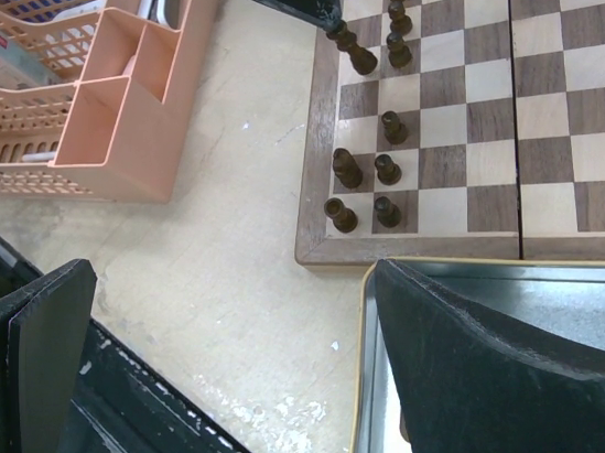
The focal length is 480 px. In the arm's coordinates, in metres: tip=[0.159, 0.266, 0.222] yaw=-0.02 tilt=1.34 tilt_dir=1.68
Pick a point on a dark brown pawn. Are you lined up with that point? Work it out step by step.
Dark brown pawn: at (344, 218)
Going straight down, the gripper lands at: (366, 341)
Error right in the image ≈ -0.008 m
Error up in the image ≈ 0.083 m
Image right, in the arm's axes = (cos(yaw), sin(yaw)) = (cos(-0.02), sin(-0.02)) = (1.000, -0.020)
Image up, in the arm's axes = (-sin(yaw), cos(yaw)) = (0.020, 1.000)
Move = error right × image right + error up × image up = -0.008 × (1.000, -0.020) + 0.083 × (0.020, 1.000) = (-0.006, 0.083) m
Target = tip + move = (0.159, 0.266) + (-0.006, 0.083) = (0.153, 0.349) m
Distance to move = √((-0.006)² + 0.083²) = 0.083 m
Lined up (within 0.02 m)? 0.083 ≥ 0.02, so no
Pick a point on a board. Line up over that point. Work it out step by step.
Board: at (546, 158)
Going straight down, the gripper lands at: (366, 341)
Error right in the image ≈ 0.115 m
Error up in the image ≈ 0.104 m
Image right, in the arm's axes = (cos(yaw), sin(yaw)) = (cos(-0.02), sin(-0.02)) = (1.000, -0.020)
Image up, in the arm's axes = (-sin(yaw), cos(yaw)) = (0.020, 1.000)
Move = error right × image right + error up × image up = 0.115 × (1.000, -0.020) + 0.104 × (0.020, 1.000) = (0.117, 0.102) m
Target = tip + move = (0.159, 0.266) + (0.117, 0.102) = (0.276, 0.368) m
Distance to move = √(0.117² + 0.102²) = 0.155 m
Lined up before the move (within 0.02 m)? 0.155 ≥ 0.02, so no
